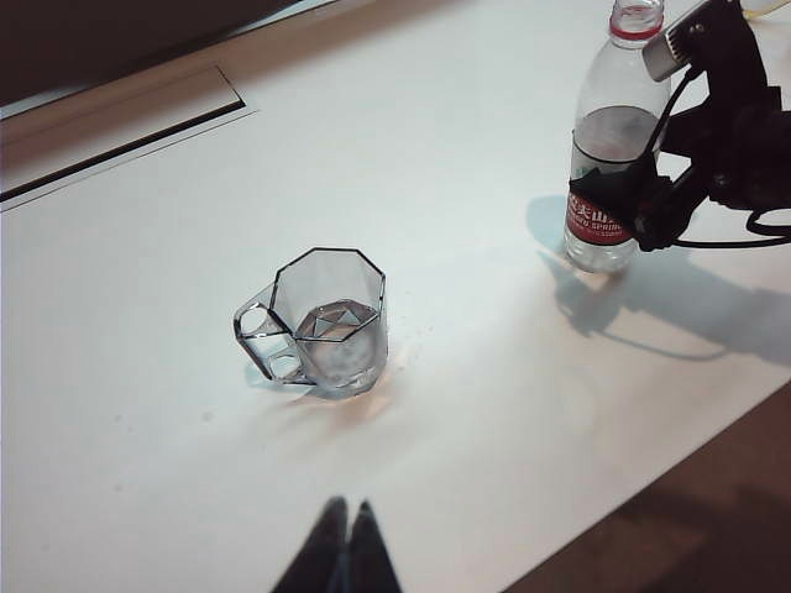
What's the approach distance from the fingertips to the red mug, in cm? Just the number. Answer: red mug not visible
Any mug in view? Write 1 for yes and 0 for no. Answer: 1
